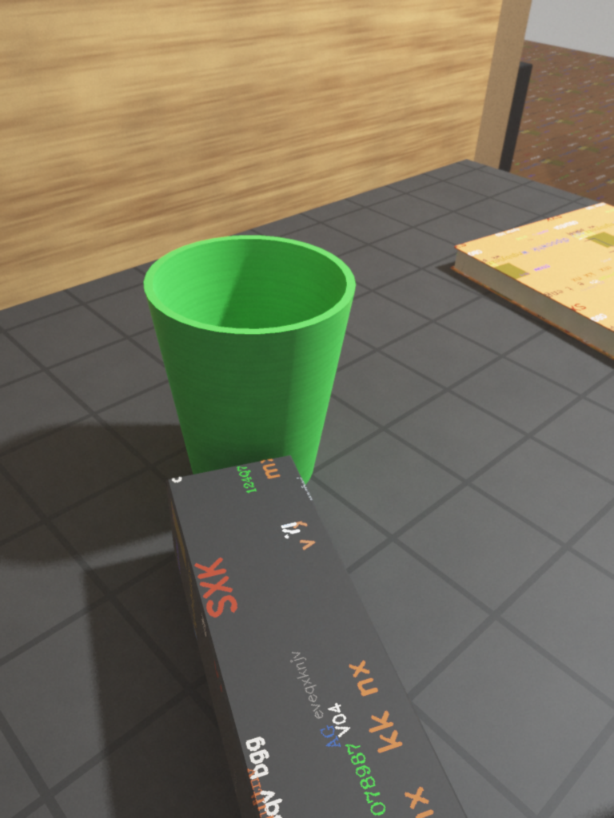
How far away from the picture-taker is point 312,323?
0.762 ft

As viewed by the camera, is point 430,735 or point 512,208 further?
point 512,208

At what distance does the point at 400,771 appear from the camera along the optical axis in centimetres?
16.8

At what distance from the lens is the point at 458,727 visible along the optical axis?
0.714 ft

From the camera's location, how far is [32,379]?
0.353 meters

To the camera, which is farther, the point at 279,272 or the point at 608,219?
the point at 608,219

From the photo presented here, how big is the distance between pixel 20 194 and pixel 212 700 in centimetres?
29.2

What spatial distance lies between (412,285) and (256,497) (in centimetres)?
25.1

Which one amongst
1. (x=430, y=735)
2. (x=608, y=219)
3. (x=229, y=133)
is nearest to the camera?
(x=430, y=735)

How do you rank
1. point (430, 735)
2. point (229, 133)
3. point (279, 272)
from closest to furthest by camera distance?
point (430, 735) → point (279, 272) → point (229, 133)

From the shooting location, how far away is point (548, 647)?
24.1cm

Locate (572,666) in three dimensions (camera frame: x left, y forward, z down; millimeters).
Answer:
(-89, 236, 86)

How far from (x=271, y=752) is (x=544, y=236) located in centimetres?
40.5

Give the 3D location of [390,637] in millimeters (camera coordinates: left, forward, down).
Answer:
(-29, 242, 78)

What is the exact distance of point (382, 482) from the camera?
0.304 m

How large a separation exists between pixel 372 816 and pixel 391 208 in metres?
0.466

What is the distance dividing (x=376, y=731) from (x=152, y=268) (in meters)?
0.174

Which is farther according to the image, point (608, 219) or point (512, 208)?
point (512, 208)

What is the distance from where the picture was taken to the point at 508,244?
0.467 metres

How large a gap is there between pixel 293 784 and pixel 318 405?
5.35 inches

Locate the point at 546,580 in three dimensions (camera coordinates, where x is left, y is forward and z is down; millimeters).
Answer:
(-90, 264, 64)

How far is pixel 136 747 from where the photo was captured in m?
0.209

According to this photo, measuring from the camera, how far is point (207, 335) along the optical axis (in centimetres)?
22.9
